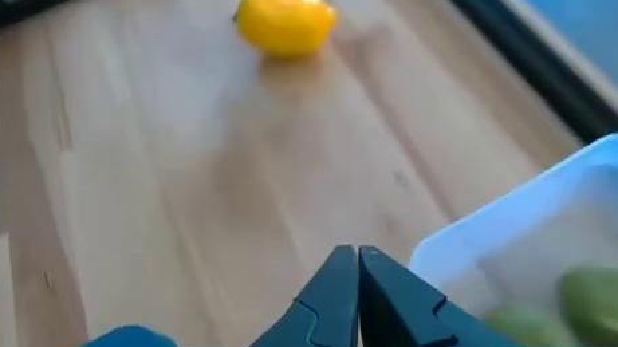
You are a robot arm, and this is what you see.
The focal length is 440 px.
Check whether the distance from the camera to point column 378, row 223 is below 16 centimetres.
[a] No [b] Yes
a
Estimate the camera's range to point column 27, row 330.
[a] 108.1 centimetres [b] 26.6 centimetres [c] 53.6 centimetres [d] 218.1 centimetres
b
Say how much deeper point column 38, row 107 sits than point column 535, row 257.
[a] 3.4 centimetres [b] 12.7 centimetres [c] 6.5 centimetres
b
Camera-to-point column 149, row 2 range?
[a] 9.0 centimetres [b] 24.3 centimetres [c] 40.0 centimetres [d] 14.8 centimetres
c
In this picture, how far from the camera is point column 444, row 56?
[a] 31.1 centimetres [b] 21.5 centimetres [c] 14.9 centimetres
a
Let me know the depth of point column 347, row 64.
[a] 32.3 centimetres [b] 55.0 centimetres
a
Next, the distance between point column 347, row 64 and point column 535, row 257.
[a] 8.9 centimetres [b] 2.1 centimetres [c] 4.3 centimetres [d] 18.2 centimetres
d
